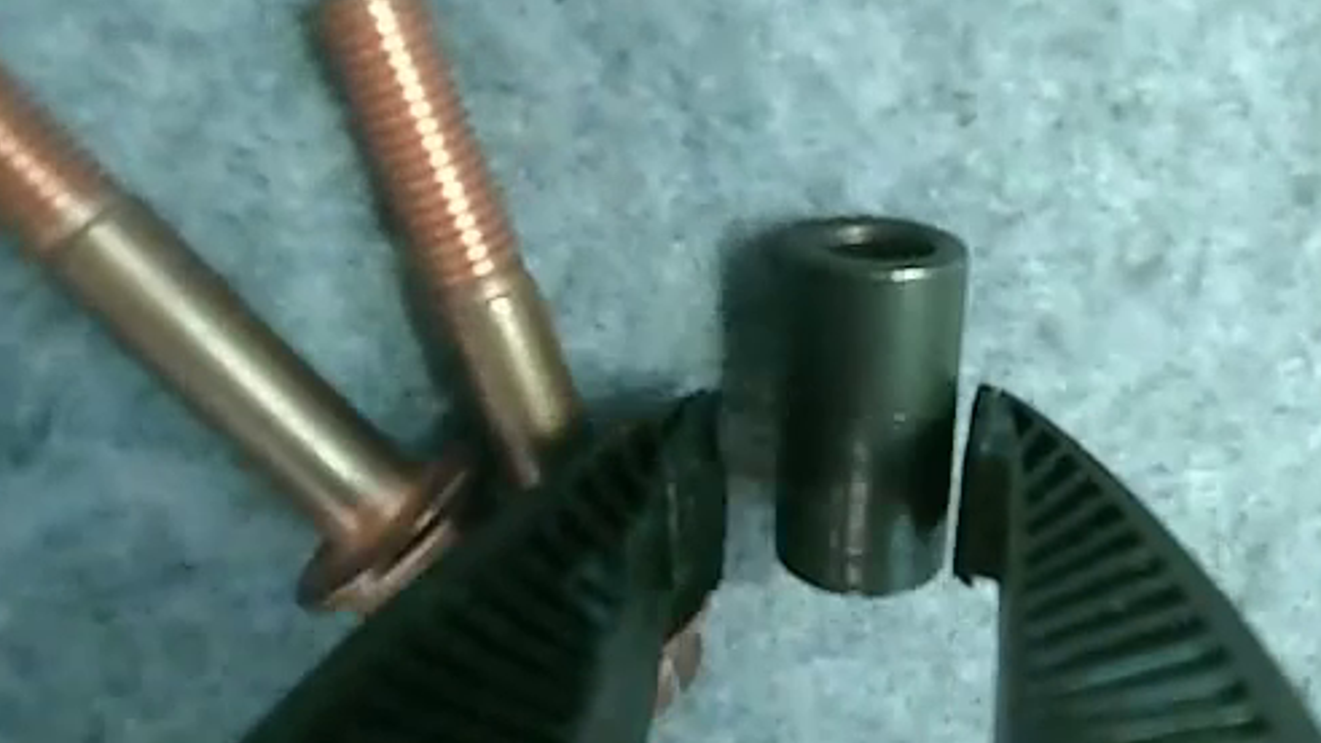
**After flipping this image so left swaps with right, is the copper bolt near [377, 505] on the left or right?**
right

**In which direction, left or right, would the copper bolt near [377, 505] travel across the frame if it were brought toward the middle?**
right

